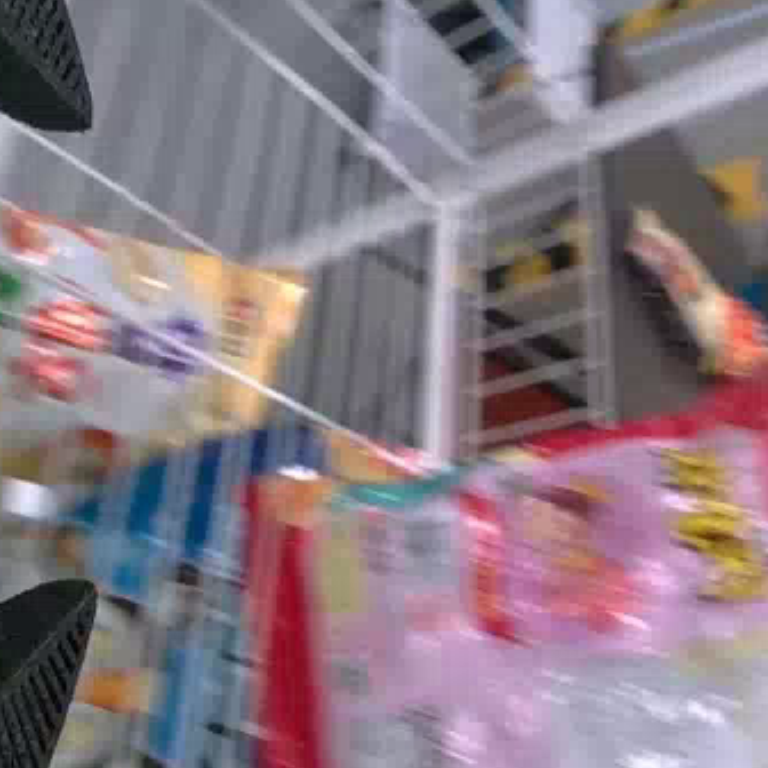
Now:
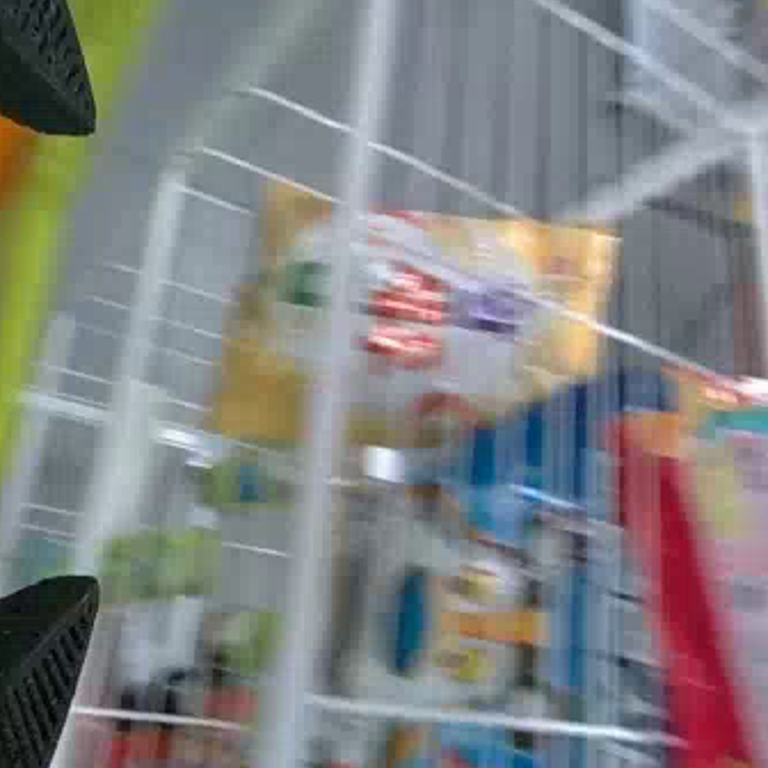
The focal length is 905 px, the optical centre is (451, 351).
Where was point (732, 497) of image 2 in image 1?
[350, 573]
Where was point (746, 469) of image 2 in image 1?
[367, 546]
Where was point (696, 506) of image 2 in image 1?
[314, 579]
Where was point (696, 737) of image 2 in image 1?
out of view
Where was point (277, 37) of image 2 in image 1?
out of view
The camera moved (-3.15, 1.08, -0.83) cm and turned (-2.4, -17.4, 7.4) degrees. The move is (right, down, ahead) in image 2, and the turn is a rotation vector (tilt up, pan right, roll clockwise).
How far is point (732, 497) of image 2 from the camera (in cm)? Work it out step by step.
Same point in image 1: (350, 573)
Lens distortion: small
Corrected for the turn = (350, 573) rotated by (2.4, 17.4, -7.4) degrees = (654, 530)
Parallax in x = 654 - 732 = -78 px
Pixels from centre = 654 - 451 = 203 px
Depth = (focal length · move right - pixels from centre · move ahead) / parallax = (905 · (-3.15) - 203 · (-0.83)) / (-78) = (-2850.75 - (-168.49)) / (-78) = -2682.26 / (-78) = 34.4 cm
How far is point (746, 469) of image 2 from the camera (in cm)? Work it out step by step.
Same point in image 1: (367, 546)
Lens distortion: small
Corrected for the turn = (367, 546) rotated by (2.4, 17.4, -7.4) degrees = (668, 502)
Parallax in x = 668 - 746 = -78 px
Pixels from centre = 668 - 451 = 217 px
Depth = (focal length · move right - pixels from centre · move ahead) / parallax = (905 · (-3.15) - 217 · (-0.83)) / (-78) = (-2850.75 - (-180.11)) / (-78) = -2670.64 / (-78) = 34.2 cm
